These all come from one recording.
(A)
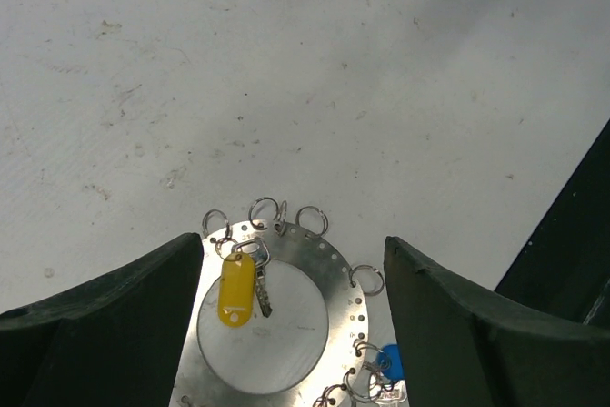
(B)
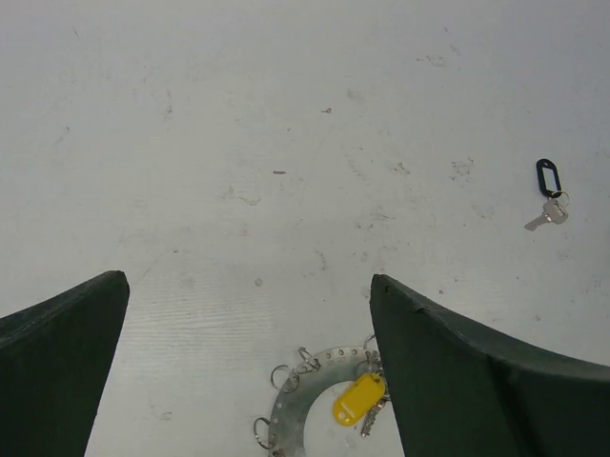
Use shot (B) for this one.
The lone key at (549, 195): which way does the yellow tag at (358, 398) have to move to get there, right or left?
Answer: right
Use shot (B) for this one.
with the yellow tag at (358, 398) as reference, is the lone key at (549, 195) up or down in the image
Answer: up
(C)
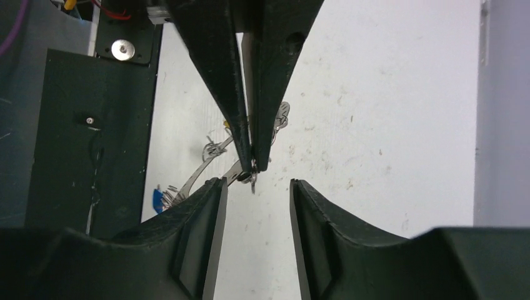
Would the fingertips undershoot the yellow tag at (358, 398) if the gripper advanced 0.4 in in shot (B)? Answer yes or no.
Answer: yes
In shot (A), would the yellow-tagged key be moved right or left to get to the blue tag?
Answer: right
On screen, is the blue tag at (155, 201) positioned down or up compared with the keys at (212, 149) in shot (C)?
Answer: down
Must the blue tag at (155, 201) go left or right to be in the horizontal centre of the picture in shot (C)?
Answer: right
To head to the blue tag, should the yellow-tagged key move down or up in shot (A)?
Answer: down
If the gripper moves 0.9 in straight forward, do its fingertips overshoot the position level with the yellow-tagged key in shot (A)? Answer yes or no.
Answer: no
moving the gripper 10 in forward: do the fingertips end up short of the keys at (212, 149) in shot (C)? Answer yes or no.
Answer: no
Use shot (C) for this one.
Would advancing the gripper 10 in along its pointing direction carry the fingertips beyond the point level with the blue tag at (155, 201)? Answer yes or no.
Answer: yes
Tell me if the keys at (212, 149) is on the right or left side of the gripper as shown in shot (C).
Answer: left
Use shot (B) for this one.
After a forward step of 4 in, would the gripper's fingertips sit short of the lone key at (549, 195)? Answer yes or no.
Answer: yes
